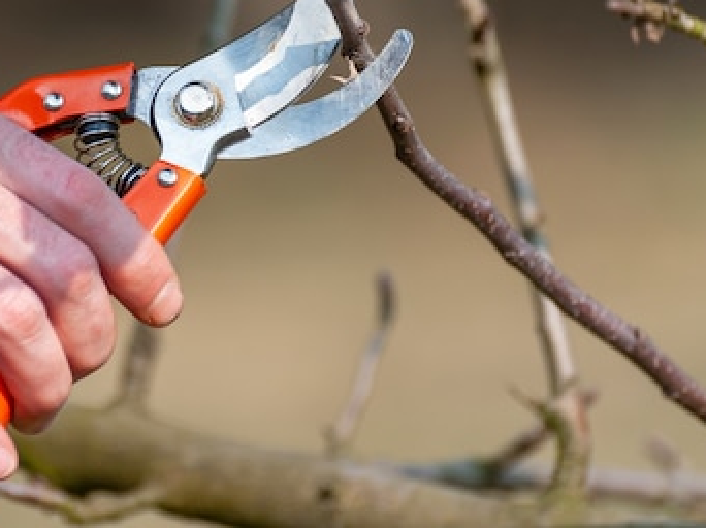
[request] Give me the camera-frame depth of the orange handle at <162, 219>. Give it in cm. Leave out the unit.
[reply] 81.5
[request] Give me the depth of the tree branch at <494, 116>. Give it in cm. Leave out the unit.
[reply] 107.7
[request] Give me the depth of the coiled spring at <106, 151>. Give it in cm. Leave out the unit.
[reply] 84.5
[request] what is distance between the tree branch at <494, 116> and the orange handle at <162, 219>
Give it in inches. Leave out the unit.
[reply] 11.5
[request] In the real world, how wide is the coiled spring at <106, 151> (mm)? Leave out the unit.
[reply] 12
